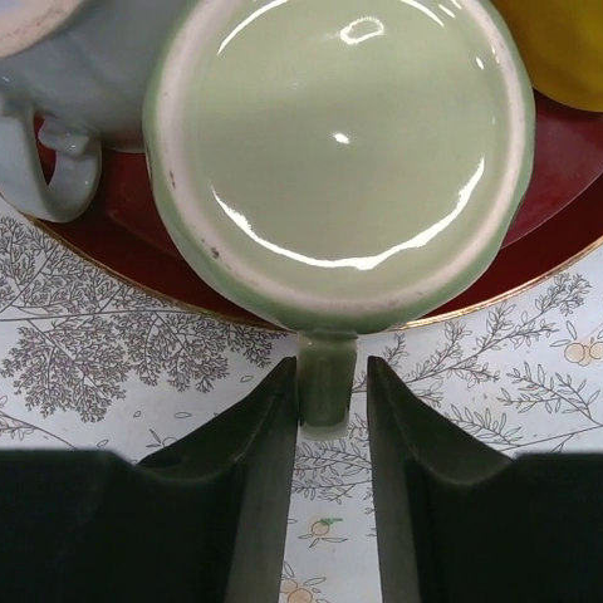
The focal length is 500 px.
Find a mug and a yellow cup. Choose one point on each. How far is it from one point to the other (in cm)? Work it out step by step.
Mug: pixel (341, 145), depth ≈ 11.0 cm
Yellow cup: pixel (597, 55), depth ≈ 13.6 cm
Difference across the image ≈ 7.9 cm
Depth difference = 13.6 − 11.0 = 2.6 cm
Straight-line distance = √(difference across the image² + depth difference²) = √(7.9² + 2.6²) = 8.3 cm
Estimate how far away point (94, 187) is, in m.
0.17
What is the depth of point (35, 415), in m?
0.21
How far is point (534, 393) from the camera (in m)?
0.22
